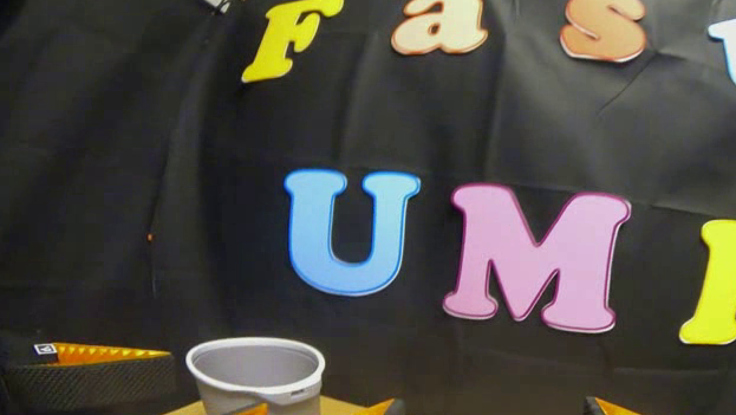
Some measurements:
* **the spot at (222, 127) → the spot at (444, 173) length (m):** 0.791
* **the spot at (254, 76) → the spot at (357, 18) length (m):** 0.387
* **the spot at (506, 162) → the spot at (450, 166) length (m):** 0.128
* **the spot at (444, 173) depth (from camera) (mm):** 847
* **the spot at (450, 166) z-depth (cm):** 84.2
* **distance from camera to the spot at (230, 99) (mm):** 1190
